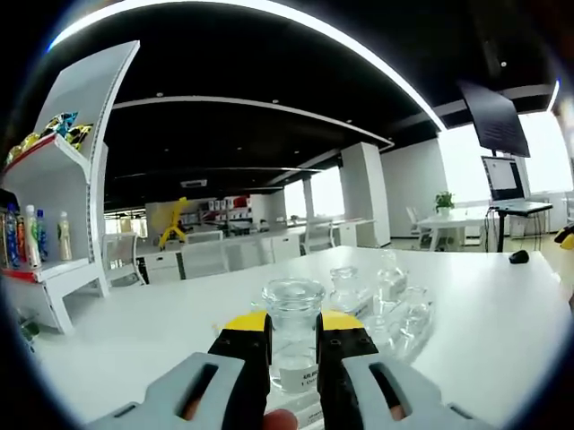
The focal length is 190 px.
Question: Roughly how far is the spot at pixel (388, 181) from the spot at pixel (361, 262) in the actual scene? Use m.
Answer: 5.004 m

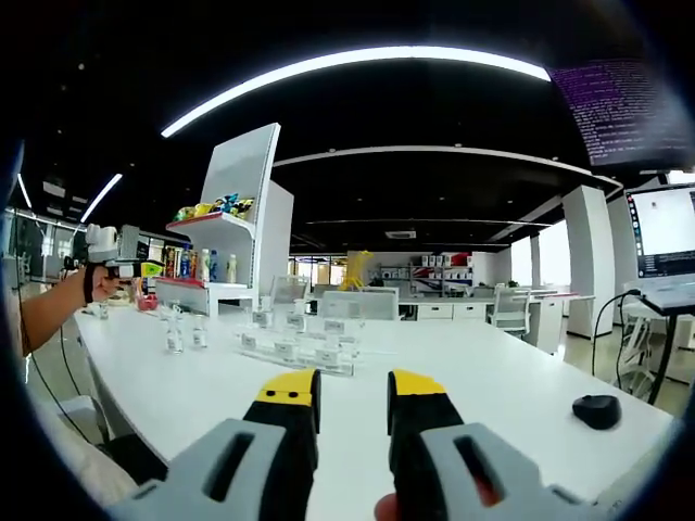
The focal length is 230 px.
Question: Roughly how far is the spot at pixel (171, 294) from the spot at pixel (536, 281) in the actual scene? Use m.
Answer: 7.099 m

